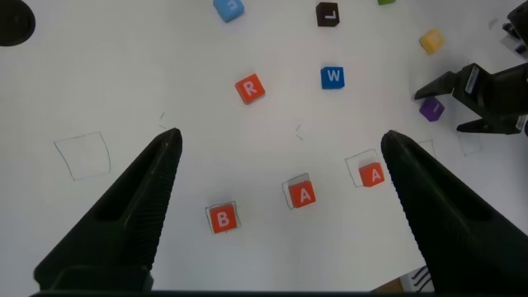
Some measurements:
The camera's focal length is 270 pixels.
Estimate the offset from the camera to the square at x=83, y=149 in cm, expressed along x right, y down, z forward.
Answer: -20.6, 0.2, 31.0
